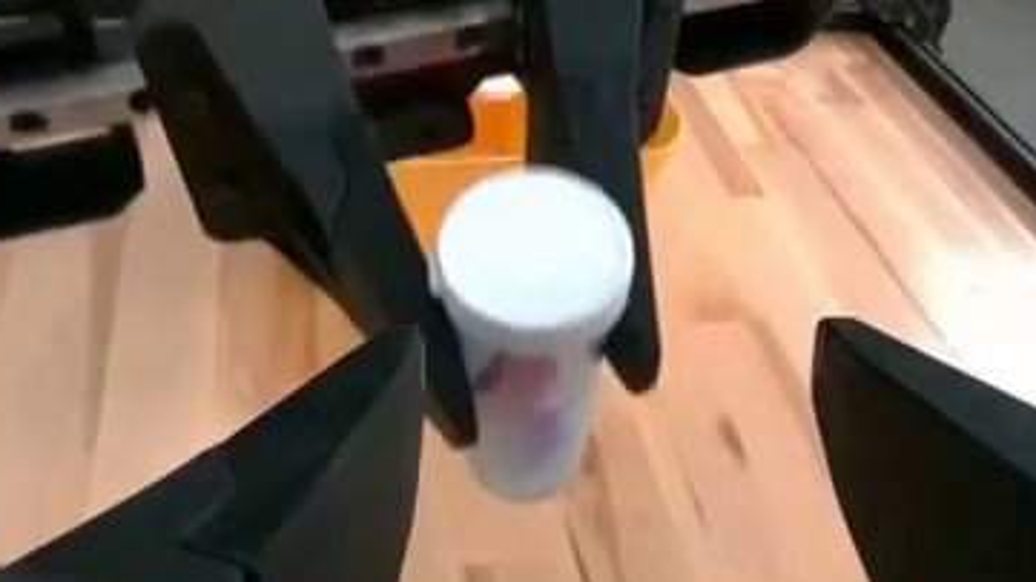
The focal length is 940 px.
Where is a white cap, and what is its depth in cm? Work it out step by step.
Location: (535, 245)
Edge pixels: (434, 259), (632, 259)
Span in pixels = 632 - 434 = 198 px
Physical span: about 2.6 cm
Depth = focal length * physical span / span in pixels = 940 * 2.6 / 198 = 12.3 cm
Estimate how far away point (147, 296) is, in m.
0.418
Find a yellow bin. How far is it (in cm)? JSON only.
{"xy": [431, 184], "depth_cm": 41.1}
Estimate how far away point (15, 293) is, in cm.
40.8
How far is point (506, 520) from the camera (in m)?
0.357
